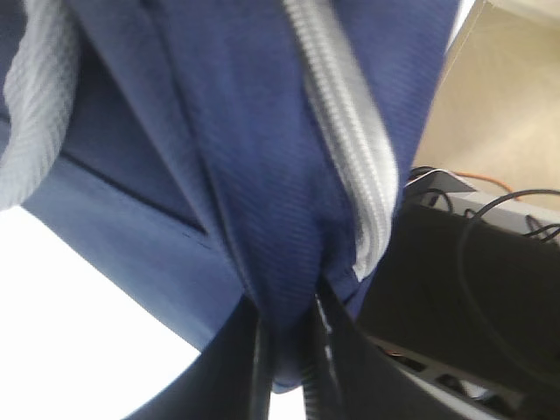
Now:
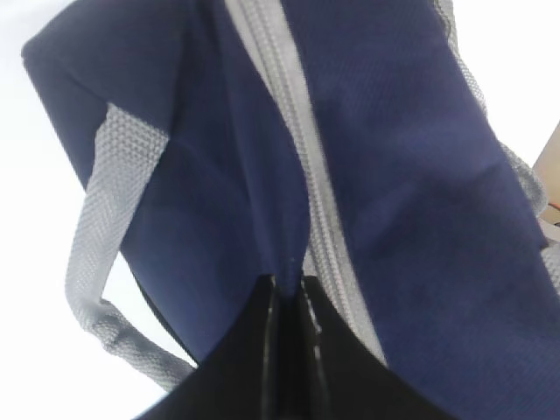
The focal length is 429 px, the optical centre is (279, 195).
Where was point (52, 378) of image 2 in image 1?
out of view
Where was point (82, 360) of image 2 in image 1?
out of view
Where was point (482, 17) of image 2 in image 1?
out of view
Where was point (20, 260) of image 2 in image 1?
out of view
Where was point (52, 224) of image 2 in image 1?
out of view
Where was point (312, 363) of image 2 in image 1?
on the gripper
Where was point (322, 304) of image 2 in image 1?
on the gripper
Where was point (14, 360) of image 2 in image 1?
out of view
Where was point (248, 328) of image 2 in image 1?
on the gripper
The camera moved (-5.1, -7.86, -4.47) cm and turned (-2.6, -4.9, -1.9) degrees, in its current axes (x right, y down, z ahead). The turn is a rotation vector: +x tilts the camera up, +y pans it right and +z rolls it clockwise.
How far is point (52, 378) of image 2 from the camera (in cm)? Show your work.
Same point in image 1: out of view, so can't triangulate
Depth ~ 33.5 cm
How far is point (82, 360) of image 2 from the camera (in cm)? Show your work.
Same point in image 1: out of view, so can't triangulate
Depth ~ 33.7 cm
